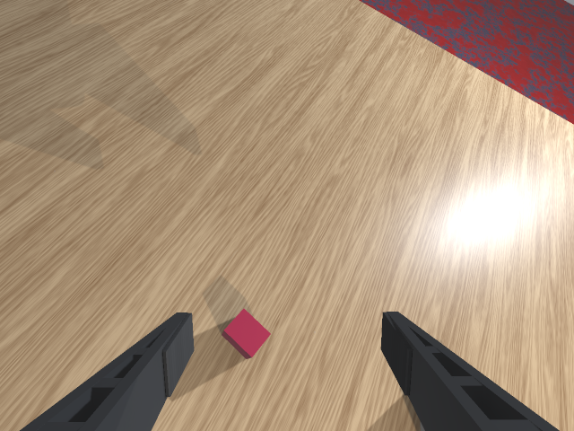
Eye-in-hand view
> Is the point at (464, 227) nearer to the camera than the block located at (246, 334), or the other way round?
The block located at (246, 334)
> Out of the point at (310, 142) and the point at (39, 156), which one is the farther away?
The point at (310, 142)
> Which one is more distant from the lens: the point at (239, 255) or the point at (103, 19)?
The point at (103, 19)
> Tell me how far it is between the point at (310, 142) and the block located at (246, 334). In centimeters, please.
About 24.2 cm
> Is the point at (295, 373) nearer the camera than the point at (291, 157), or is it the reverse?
The point at (295, 373)
